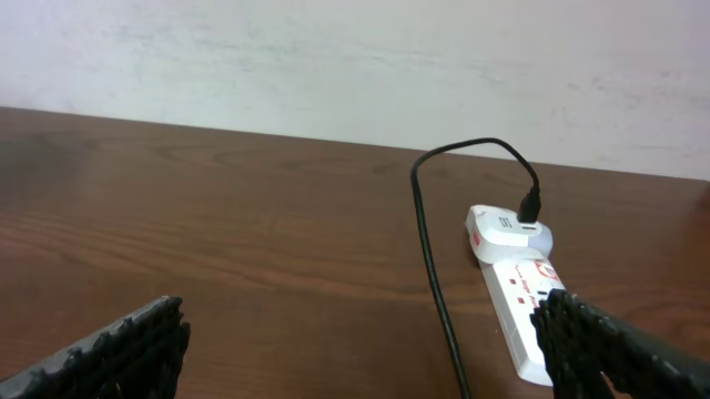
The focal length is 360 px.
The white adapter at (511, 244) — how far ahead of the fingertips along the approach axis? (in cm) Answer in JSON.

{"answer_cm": 20.8}

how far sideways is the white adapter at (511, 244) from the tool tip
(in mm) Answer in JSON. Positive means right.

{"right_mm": 144}

